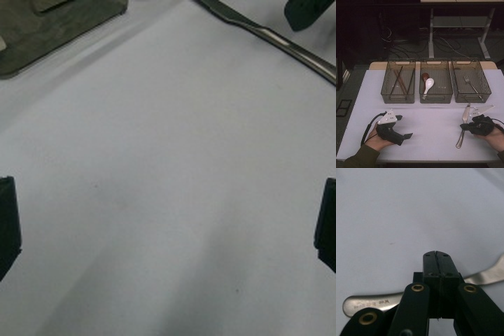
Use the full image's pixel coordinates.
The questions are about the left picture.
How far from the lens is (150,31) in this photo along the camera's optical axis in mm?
262

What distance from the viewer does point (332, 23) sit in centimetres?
33.5

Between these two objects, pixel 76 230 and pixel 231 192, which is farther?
pixel 231 192

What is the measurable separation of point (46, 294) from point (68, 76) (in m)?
0.145

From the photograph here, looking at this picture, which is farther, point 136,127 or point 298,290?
point 136,127

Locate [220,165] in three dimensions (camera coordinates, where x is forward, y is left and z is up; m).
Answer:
(0.178, -0.030, 0.001)

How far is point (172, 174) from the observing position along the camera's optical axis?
0.168 m

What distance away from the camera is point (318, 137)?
210 millimetres

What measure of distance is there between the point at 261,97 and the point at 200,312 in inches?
6.32

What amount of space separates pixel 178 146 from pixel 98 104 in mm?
59

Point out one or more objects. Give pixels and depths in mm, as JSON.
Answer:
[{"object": "knife", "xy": [292, 46], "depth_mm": 275}]

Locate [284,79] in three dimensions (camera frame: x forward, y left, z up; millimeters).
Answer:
(249, -92, 70)

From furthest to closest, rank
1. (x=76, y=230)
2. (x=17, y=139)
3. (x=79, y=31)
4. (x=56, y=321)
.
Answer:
(x=79, y=31) > (x=17, y=139) > (x=76, y=230) > (x=56, y=321)

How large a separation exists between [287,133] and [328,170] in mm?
33

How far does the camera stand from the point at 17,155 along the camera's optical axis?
0.509 ft

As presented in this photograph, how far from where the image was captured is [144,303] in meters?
0.123

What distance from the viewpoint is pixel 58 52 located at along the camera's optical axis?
0.219 m

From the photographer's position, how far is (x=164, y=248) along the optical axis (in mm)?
139
